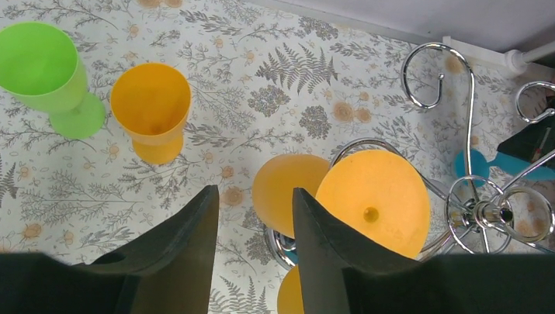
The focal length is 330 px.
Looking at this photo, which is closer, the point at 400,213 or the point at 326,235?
the point at 326,235

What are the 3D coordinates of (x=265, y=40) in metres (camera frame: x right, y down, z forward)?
(-0.022, -0.209, 0.594)

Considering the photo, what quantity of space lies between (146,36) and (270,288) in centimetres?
44.6

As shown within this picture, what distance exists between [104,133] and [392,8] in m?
0.568

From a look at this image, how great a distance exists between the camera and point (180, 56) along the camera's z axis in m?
0.539

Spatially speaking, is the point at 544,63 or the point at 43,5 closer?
the point at 43,5

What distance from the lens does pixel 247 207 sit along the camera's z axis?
0.518 meters

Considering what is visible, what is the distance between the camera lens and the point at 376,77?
64.8 cm

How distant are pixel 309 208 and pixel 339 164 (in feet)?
0.257

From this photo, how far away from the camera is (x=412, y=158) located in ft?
2.070

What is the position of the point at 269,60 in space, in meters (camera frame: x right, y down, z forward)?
(-0.014, -0.172, 0.587)

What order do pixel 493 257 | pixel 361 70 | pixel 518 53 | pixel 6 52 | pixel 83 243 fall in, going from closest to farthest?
pixel 493 257, pixel 6 52, pixel 83 243, pixel 361 70, pixel 518 53

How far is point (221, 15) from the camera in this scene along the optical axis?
57.9 cm

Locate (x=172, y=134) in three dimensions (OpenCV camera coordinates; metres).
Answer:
(-0.117, -0.025, 0.365)

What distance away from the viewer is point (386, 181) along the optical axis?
0.646ft

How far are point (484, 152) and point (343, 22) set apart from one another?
0.384 meters

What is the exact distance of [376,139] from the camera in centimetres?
61.4

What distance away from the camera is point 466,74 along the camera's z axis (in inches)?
28.37

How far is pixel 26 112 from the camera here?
1.485ft

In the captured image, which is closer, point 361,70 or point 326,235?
point 326,235

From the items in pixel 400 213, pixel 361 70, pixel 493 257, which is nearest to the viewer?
pixel 493 257

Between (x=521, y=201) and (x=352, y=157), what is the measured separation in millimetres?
669

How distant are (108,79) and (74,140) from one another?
106mm
